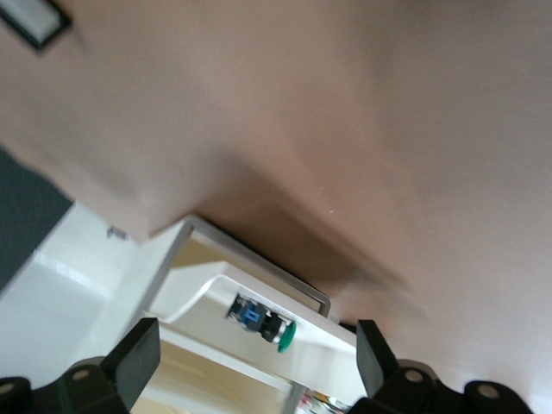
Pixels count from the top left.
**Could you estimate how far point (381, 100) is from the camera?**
Around 18.2 cm.

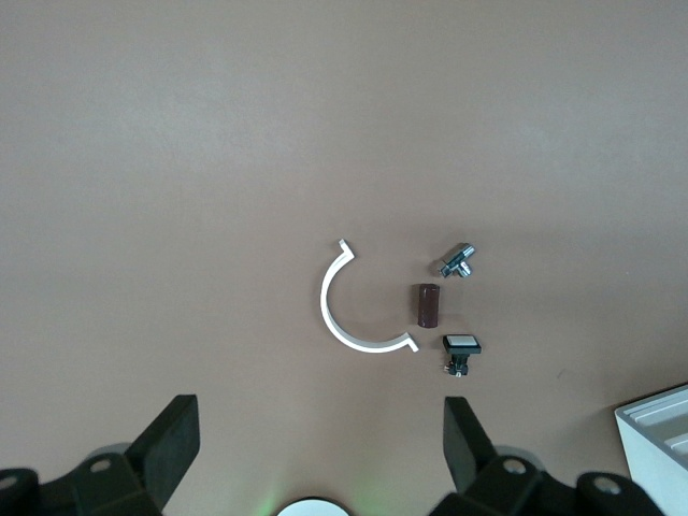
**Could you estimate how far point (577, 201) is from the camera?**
Around 60.4 cm.

